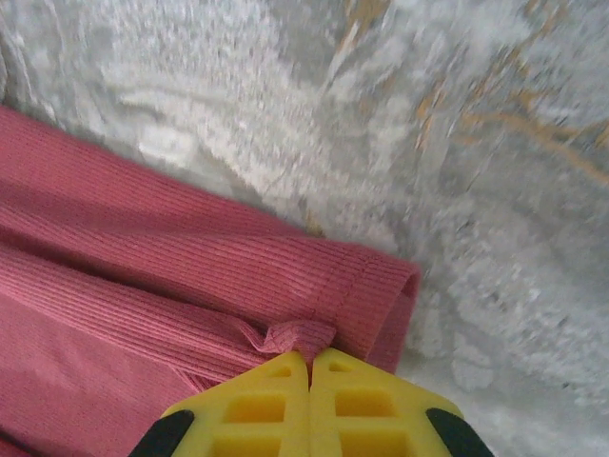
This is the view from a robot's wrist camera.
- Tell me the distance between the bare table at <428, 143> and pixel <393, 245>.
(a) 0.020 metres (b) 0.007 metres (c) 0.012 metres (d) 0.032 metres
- d
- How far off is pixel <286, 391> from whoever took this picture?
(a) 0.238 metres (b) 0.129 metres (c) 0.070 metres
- c
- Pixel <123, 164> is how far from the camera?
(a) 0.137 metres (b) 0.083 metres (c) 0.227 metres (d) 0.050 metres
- a
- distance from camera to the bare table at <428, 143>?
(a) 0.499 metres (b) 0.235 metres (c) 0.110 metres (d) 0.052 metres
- c
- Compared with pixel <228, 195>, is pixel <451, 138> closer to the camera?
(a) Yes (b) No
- a
